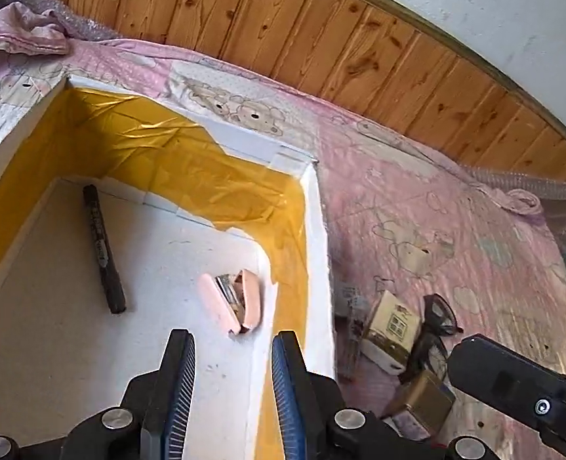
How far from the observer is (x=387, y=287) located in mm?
464

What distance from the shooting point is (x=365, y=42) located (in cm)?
60.5

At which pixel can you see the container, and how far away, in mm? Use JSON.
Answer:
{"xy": [316, 252], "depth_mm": 278}

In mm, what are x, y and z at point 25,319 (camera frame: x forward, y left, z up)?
(256, 194, -69)

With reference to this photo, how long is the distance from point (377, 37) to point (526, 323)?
1.708ft

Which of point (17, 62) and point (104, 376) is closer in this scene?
point (104, 376)

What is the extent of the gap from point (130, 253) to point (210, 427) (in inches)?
6.54

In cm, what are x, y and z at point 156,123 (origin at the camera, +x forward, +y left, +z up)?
(31.5, 10.3, 8.9)

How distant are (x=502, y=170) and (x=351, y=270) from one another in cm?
56.0

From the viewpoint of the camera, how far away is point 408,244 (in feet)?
1.769

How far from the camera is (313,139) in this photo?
2.005ft

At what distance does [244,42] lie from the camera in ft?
1.978

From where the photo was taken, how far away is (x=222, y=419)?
0.925 ft

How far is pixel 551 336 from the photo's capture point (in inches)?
22.76

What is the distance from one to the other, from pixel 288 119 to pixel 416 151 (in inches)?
10.84

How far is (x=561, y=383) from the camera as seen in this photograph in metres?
0.108

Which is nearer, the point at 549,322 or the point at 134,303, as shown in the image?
the point at 134,303

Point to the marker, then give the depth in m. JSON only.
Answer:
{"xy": [103, 248], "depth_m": 0.316}

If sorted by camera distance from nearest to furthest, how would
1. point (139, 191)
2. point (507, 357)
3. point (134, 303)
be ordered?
point (507, 357), point (134, 303), point (139, 191)
